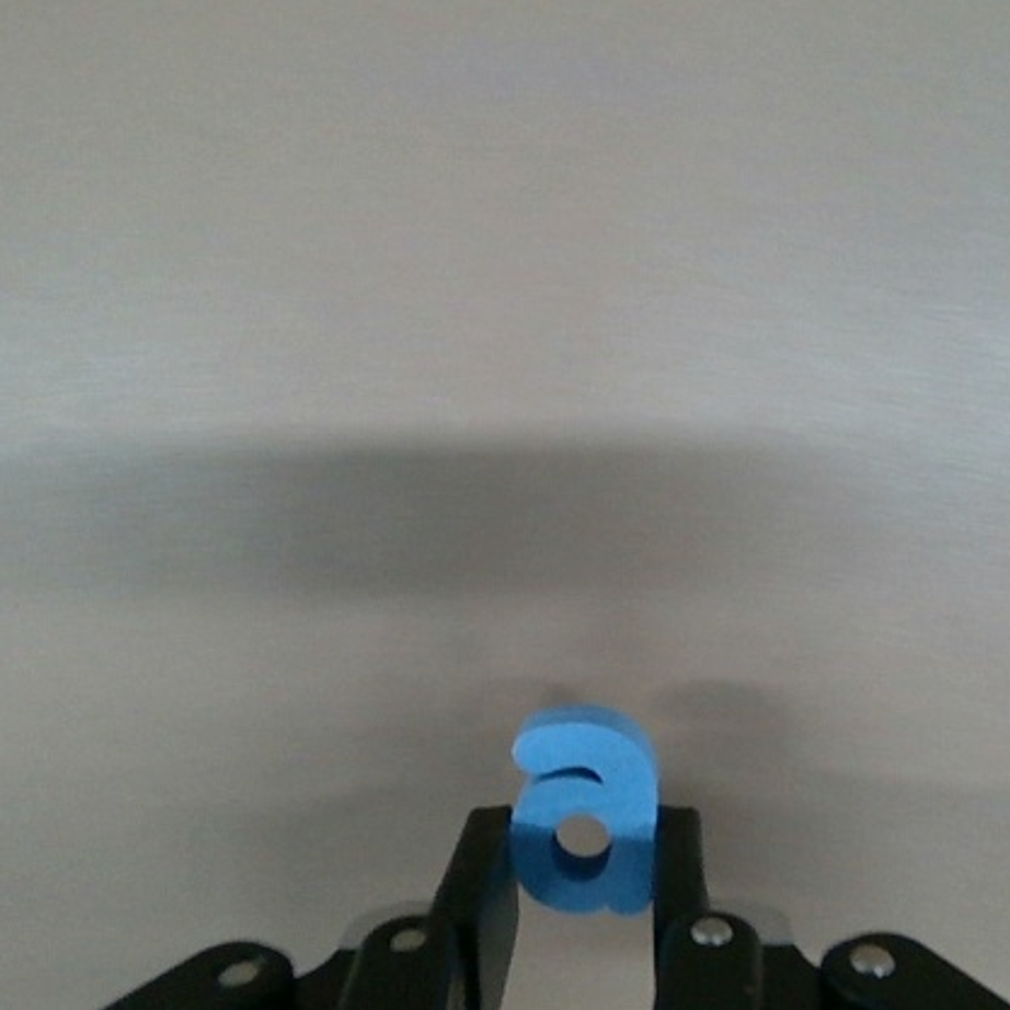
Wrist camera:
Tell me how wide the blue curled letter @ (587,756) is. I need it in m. 0.022 m
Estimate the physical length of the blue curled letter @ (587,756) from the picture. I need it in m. 0.032 m
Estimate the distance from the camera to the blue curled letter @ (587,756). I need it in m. 0.144 m
